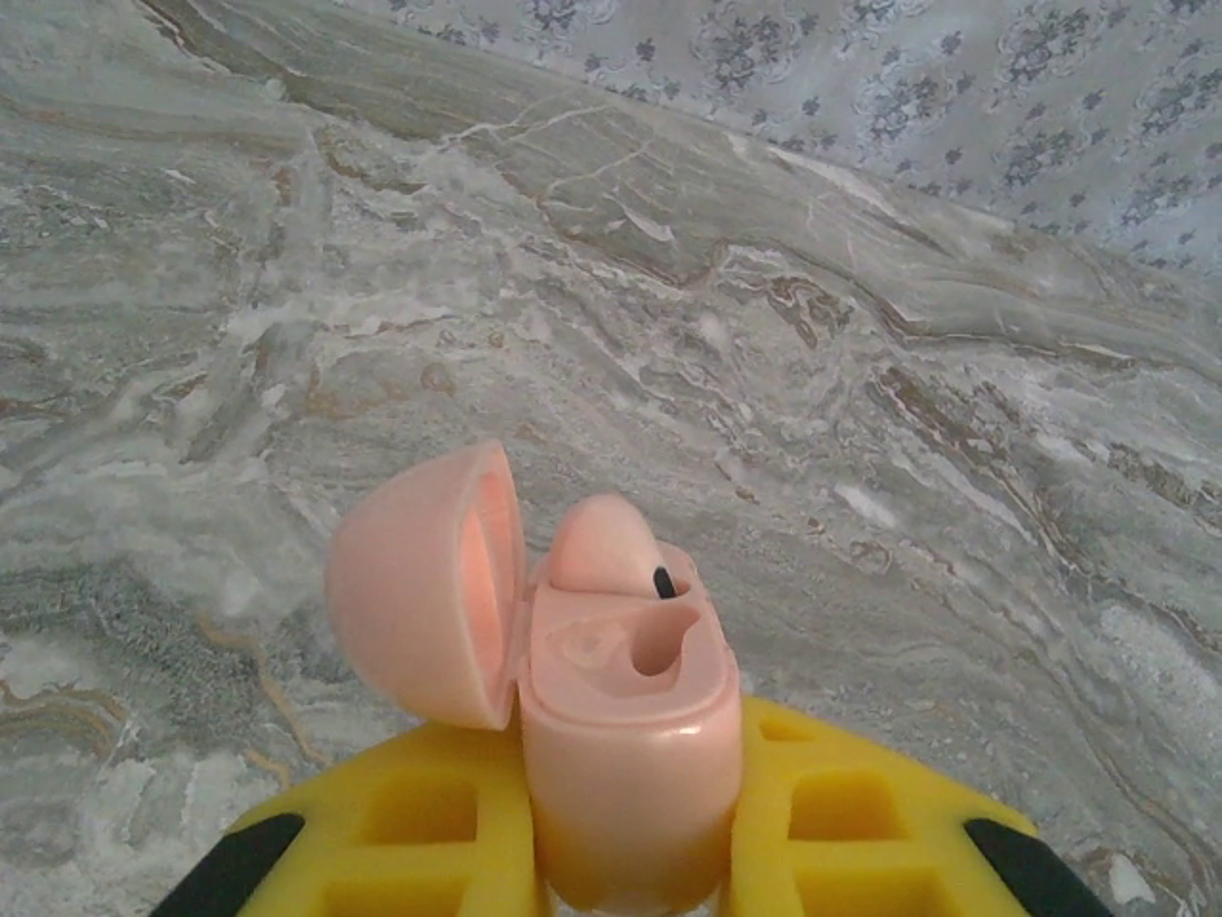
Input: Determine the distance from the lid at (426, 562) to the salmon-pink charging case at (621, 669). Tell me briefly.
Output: roughly 21 millimetres
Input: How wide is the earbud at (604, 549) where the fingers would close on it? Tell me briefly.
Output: 12 millimetres wide.
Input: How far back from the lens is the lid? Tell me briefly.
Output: That's 64 millimetres.
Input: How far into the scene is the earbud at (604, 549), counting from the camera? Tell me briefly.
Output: Close to 84 millimetres.
